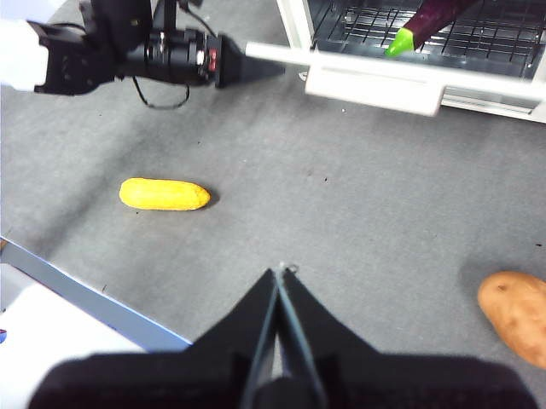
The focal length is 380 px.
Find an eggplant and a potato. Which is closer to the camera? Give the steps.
Eggplant: pixel (435, 14), depth ≈ 39.7 cm
Potato: pixel (510, 296), depth ≈ 34.7 cm
Compare the depths: 34.7 < 39.7
Closer: potato
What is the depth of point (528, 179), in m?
0.44
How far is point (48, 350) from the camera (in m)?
0.50
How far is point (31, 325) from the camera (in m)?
0.52
